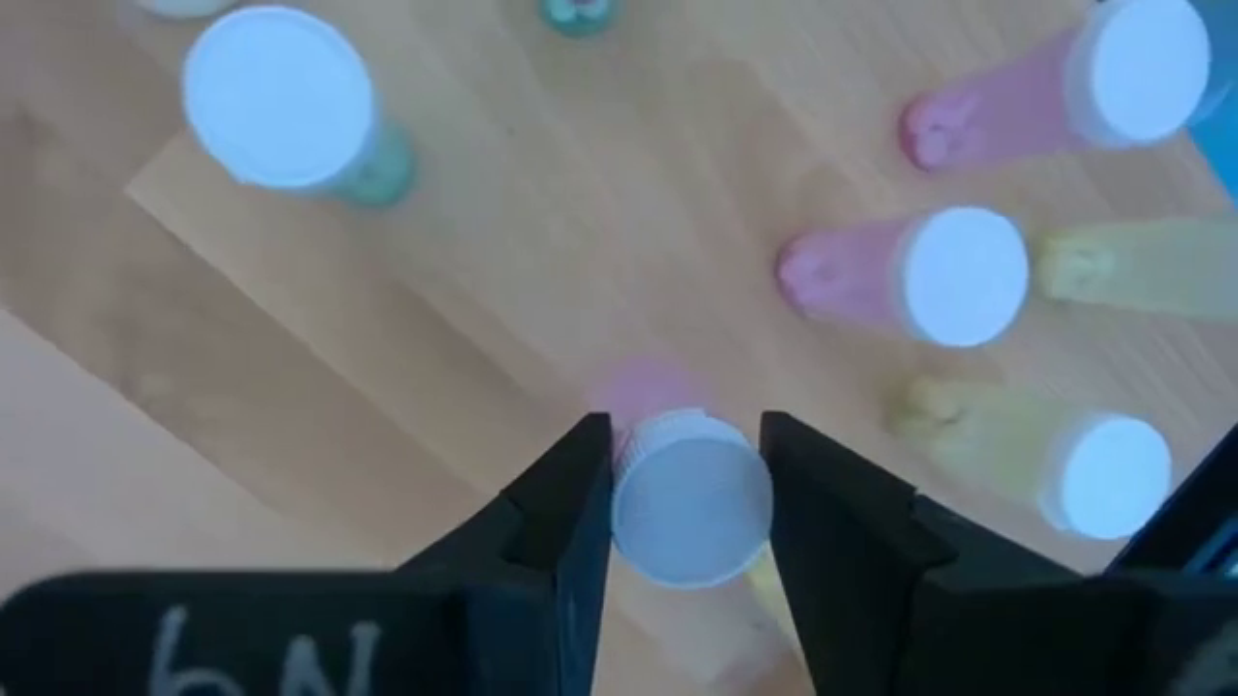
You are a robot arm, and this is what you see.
Jaw opening for the pink bottle at <921, 277>?
0.022 meters.
Which has the lower depth value, the white cap at <693, 490> or the pink bottle at <921, 277>?
(A) the pink bottle (B) the white cap
(B)
